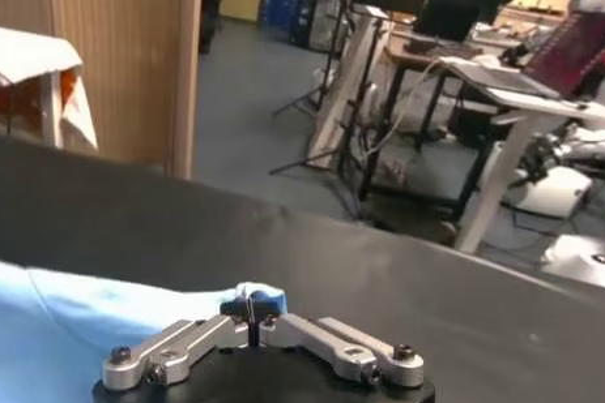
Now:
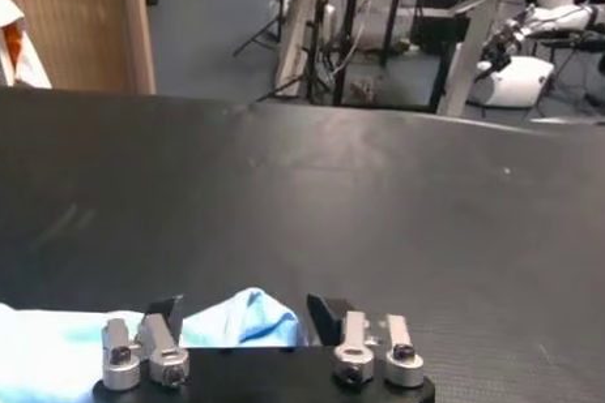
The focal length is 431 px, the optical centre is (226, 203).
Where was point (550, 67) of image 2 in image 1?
[588, 181]
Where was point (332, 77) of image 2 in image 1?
[365, 157]
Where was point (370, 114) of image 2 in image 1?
[397, 239]
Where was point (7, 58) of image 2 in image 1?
[58, 98]
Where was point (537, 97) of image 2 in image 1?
[572, 209]
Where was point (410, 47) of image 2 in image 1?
[447, 136]
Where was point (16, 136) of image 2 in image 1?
[52, 206]
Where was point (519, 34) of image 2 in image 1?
[558, 150]
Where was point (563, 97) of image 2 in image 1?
[600, 213]
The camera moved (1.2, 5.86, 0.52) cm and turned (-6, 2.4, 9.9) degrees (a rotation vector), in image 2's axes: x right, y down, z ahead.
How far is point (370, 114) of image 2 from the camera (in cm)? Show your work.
In image 1: (397, 239)
Lens distortion: small
With the camera's turn undone = (397, 239) rotated by (6, -2.4, -9.9) degrees = (376, 166)
Parallax in y = 166 - 114 = 52 px
Pixels from centre = 166 - 203 = -37 px
Depth = (focal length × move down - pixels from centre × move ahead) / parallax = (431 × 5.86 - (-37) × 0.52) / 52 = (2525.66 - (-19.24)) / 52 = 2544.9 / 52 = 48.9 cm
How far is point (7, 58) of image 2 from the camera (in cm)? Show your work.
In image 1: (58, 98)
Lens distortion: small
With the camera's turn undone = (58, 98) rotated by (6, -2.4, -9.9) degrees = (11, 81)
Parallax in y = 81 - 58 = 23 px
Pixels from centre = 81 - 203 = -122 px
Depth = (focal length × move down - pixels from centre × move ahead) / parallax = (431 × 5.86 - (-122) × 0.52) / 23 = (2525.66 - (-63.44)) / 23 = 2589.1 / 23 = 112.6 cm
